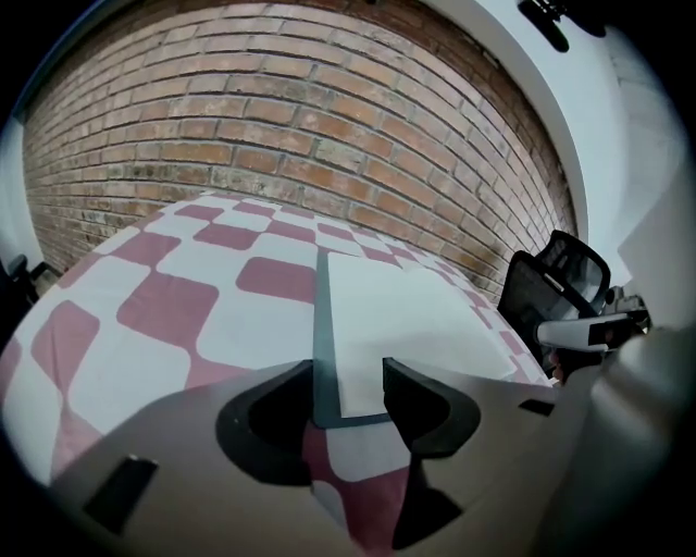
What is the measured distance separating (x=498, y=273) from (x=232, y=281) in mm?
1007

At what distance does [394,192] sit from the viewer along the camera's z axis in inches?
15.62

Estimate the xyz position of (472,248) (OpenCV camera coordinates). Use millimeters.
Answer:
(483, -120, 538)

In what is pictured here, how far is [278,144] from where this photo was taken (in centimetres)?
29.5

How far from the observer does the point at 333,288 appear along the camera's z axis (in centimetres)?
18.5

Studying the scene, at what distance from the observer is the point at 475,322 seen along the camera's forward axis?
245mm

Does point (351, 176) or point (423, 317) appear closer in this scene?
point (423, 317)

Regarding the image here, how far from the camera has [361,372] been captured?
11.4 centimetres

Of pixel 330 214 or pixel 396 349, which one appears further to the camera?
pixel 330 214

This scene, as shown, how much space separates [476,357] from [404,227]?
388 mm

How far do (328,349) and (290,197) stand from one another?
38.2 cm

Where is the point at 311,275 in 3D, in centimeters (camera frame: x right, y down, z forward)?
(-4.2, -0.4, 19.4)

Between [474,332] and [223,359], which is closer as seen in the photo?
[223,359]

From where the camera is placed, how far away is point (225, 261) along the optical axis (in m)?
0.157

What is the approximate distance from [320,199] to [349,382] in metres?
0.399

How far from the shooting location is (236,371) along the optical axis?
8.5cm

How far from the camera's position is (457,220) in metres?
0.464

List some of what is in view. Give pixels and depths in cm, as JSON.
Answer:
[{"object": "dark cover", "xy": [323, 326], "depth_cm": 13.9}]
